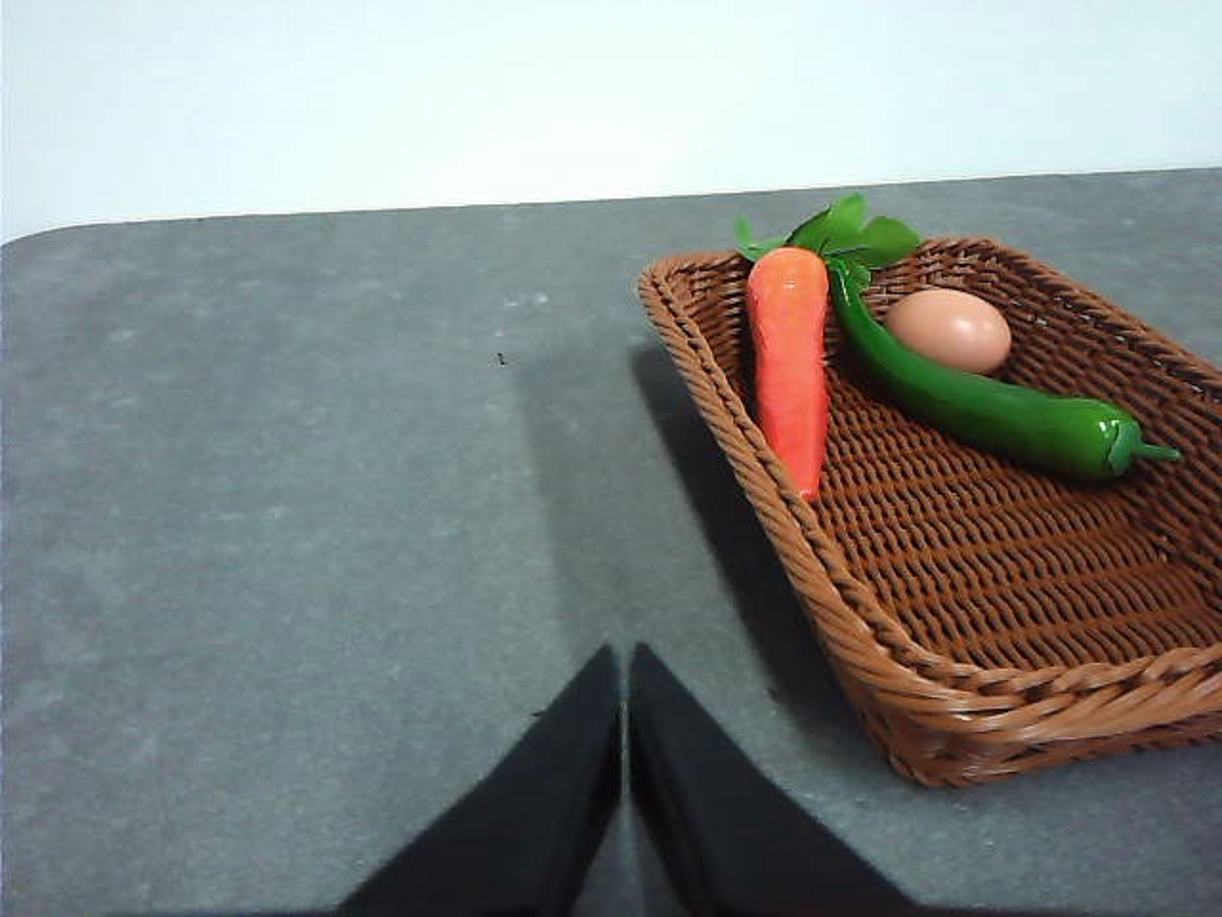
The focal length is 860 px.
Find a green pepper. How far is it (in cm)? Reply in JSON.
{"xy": [993, 409], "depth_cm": 35.8}
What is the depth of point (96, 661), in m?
0.290
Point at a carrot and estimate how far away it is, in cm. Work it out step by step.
Position in the image: (793, 365)
Opposite edges: (755, 373), (823, 373)
Span in the image = 823 − 755 = 68 px
Real span ≈ 2.9 cm
Depth = focal length × real span ÷ span in the image = 860 × 2.9 ÷ 68 = 36.7 cm
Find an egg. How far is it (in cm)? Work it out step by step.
Position in the image: (949, 331)
Opposite edges: (899, 300), (1006, 354)
Span in the image = √((1006 − 899)² + (354 − 300)²) = 120 px
Real span ≈ 5.5 cm
Depth = focal length × real span ÷ span in the image = 860 × 5.5 ÷ 120 = 39.4 cm
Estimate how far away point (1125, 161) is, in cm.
80.2
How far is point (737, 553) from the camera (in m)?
0.337
